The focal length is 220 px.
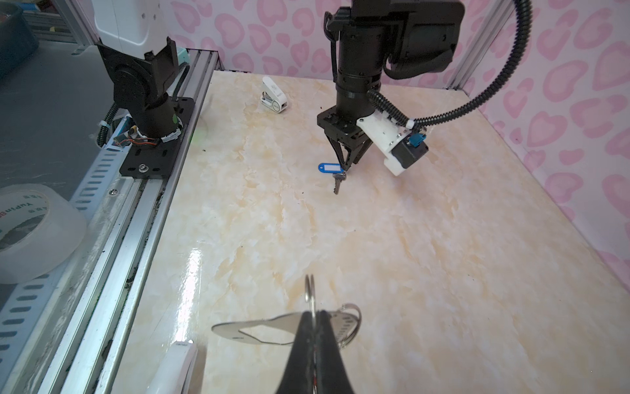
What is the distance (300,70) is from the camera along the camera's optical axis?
0.648 metres

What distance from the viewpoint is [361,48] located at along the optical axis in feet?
0.805

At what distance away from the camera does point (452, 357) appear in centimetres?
26.5

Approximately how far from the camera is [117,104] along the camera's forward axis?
319 mm

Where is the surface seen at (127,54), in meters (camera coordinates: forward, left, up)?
(0.276, 0.233, 0.168)

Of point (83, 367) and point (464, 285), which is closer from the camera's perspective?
point (83, 367)

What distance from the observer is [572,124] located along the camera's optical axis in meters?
0.438

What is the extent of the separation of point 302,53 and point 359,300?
605mm

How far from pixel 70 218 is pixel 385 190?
451 millimetres

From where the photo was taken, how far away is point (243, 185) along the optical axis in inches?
14.48

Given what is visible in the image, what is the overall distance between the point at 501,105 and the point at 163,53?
29.61 inches

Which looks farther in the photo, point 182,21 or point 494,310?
point 182,21

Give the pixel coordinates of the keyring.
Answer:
(286,318)

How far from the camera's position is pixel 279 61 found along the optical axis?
0.627 m

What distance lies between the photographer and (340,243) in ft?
1.084

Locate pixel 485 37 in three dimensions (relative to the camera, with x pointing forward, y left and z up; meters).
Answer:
(0.595, -0.466, 0.406)

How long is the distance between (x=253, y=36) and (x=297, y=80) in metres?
0.162

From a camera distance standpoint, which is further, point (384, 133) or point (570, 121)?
point (570, 121)
